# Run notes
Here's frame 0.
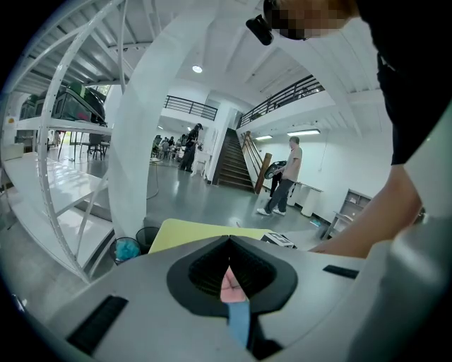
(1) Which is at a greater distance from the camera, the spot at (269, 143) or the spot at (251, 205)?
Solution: spot at (269, 143)
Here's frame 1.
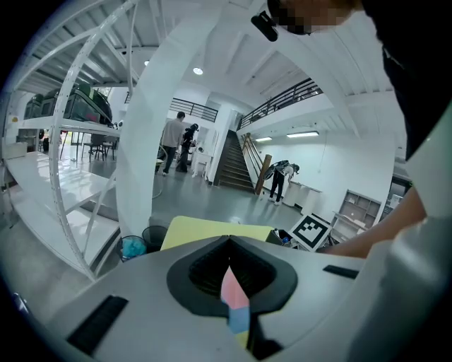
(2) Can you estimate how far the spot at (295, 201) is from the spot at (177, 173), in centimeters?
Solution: 361
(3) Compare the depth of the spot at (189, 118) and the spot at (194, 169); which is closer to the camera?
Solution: spot at (194, 169)
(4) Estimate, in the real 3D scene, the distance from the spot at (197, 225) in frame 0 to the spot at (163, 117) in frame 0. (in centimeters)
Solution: 602
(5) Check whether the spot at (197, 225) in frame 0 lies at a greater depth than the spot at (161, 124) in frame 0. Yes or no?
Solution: no
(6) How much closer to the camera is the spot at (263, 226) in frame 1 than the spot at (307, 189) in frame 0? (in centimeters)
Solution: 207
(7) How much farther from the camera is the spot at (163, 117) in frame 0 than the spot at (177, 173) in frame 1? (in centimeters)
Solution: 156
